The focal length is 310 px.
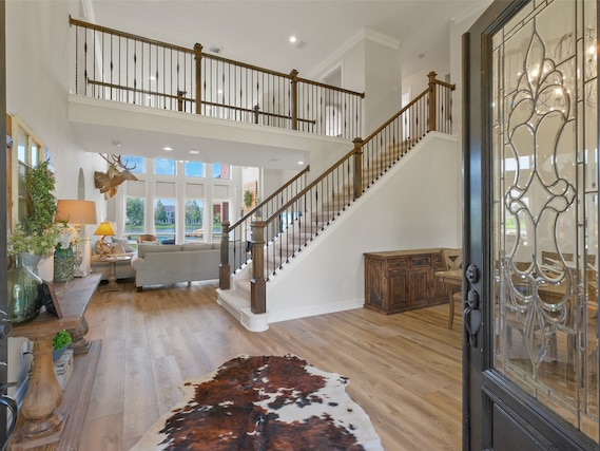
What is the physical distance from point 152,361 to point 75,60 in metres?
4.67

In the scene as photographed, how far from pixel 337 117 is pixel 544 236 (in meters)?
7.25

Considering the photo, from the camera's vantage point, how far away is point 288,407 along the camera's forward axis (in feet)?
7.21

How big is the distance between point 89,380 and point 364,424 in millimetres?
2232

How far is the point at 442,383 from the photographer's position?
8.46 feet

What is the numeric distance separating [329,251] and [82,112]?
3888mm

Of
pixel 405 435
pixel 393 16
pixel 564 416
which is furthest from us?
pixel 393 16

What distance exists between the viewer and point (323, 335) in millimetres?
3662

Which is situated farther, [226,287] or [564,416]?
[226,287]

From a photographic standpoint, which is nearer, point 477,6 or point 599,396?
point 599,396

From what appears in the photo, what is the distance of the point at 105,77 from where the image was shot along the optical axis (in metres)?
8.20

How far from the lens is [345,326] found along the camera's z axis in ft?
12.9

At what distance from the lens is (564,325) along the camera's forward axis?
1029 mm

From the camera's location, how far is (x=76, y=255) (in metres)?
3.34

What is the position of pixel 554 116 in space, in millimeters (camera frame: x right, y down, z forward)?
(834, -358, 1061)

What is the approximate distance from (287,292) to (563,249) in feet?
11.4

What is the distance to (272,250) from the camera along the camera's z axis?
5930mm

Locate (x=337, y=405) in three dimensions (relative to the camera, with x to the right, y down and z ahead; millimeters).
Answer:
(266, 1282, 2228)

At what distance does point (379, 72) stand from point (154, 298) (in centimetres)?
663

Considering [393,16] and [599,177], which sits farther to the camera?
[393,16]

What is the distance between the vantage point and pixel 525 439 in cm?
110

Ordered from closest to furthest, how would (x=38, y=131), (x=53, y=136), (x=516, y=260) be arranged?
1. (x=516, y=260)
2. (x=38, y=131)
3. (x=53, y=136)

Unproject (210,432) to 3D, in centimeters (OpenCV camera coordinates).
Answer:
(-56, 129, 191)
